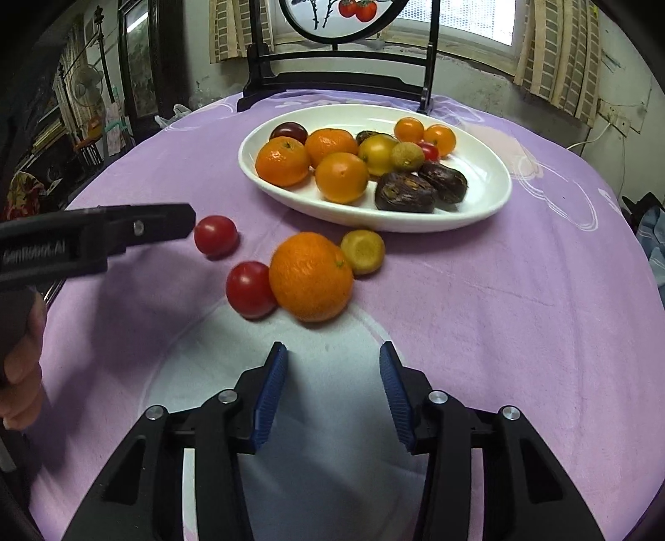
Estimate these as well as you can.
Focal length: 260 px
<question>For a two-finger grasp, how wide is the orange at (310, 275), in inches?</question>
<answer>1.5 in.</answer>
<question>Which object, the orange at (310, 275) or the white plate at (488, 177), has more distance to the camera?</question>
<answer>The white plate.</answer>
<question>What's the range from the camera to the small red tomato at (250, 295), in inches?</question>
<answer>4.9 in.</answer>
